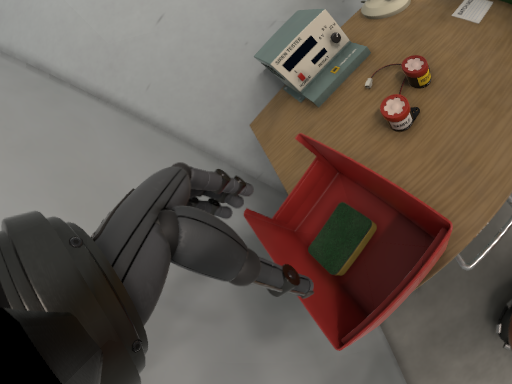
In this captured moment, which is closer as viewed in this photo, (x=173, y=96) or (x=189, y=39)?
(x=189, y=39)

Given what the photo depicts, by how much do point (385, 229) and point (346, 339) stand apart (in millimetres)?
174

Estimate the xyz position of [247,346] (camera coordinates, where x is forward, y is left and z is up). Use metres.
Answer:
(0.340, 0.016, -0.292)

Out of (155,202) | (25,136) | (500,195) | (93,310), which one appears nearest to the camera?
(93,310)

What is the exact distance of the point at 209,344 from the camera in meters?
0.299

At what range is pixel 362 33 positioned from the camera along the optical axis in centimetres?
43.8

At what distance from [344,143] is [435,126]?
0.177 m

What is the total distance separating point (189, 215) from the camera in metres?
0.079

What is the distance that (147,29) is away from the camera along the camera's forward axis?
46.6 centimetres

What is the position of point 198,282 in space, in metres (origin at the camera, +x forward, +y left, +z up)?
(0.386, 0.111, -0.174)

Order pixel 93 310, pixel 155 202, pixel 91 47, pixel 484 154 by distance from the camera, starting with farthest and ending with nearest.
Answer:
pixel 91 47
pixel 484 154
pixel 155 202
pixel 93 310

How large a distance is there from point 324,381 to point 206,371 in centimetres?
31.2

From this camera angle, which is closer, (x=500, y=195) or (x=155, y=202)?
(x=155, y=202)

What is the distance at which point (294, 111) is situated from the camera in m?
0.539

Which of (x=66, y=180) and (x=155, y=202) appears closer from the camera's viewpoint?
(x=155, y=202)

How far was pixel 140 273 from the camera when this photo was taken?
0.182 feet

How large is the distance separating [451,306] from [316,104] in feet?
3.103

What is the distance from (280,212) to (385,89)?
1.049ft

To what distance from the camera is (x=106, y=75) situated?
1.682 ft

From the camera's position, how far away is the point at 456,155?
21.7cm

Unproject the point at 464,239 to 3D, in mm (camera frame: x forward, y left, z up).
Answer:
(181, -263, -60)

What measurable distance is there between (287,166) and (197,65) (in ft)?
1.450

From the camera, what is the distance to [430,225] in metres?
0.178
